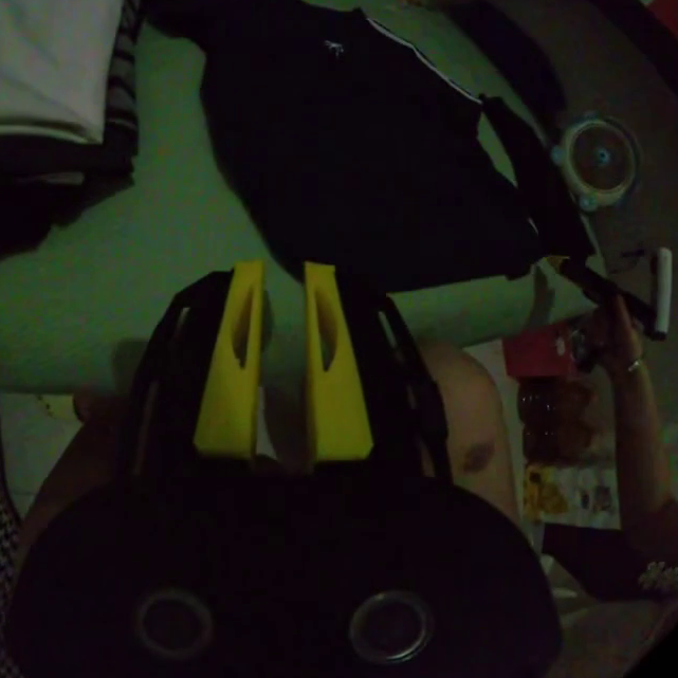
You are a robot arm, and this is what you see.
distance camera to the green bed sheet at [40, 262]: 223mm
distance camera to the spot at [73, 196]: 221mm
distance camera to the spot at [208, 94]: 315mm
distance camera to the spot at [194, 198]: 317mm
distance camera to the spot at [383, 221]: 420mm
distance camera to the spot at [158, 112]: 285mm
